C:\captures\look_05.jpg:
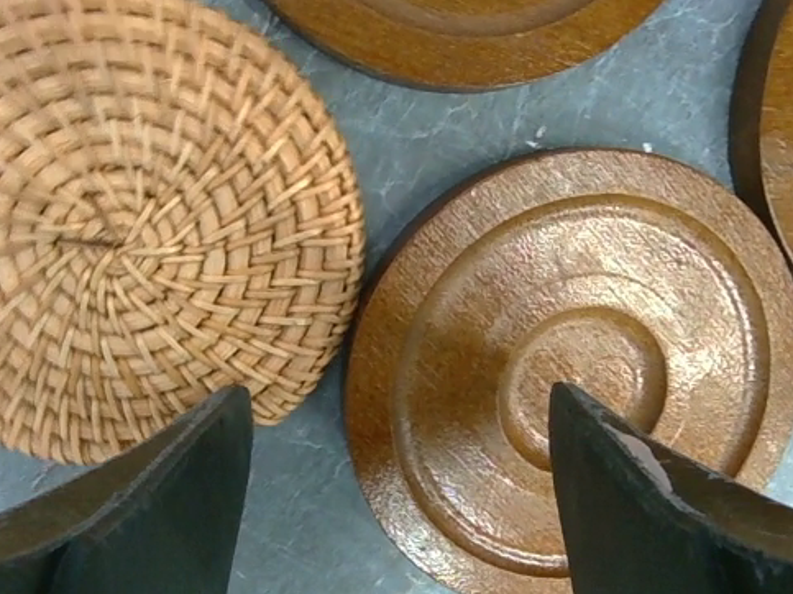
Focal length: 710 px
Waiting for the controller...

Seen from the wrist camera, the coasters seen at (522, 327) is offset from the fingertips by 2.8 cm right.
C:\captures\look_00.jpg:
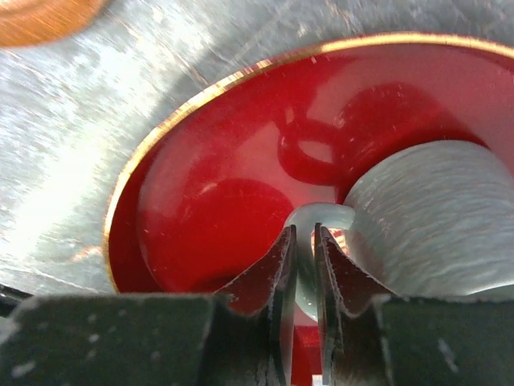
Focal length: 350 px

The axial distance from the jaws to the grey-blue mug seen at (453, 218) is 0.5 cm.
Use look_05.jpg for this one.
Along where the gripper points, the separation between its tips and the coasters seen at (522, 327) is 1.7 cm.
